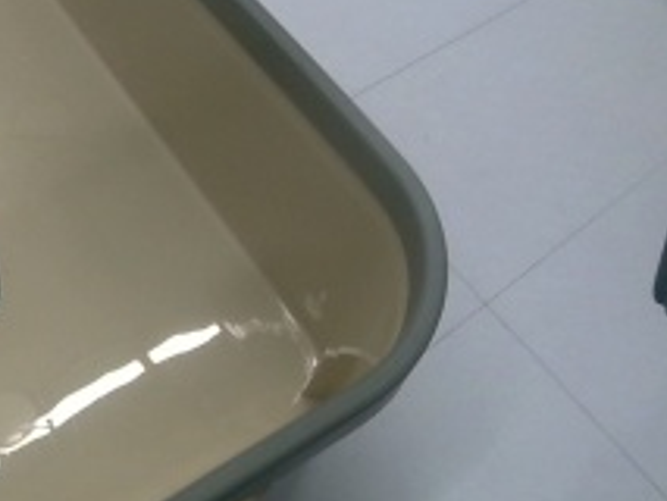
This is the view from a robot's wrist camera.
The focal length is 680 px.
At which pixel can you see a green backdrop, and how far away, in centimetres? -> I can't see the green backdrop here.
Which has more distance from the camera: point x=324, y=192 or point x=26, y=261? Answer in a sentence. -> For point x=26, y=261 versus point x=324, y=192, the deeper object is point x=26, y=261.
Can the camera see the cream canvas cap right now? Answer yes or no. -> No.
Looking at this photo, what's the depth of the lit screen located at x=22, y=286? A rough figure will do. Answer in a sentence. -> I can't see the lit screen here.
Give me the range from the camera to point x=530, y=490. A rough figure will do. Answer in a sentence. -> The depth of point x=530, y=490 is 20cm.
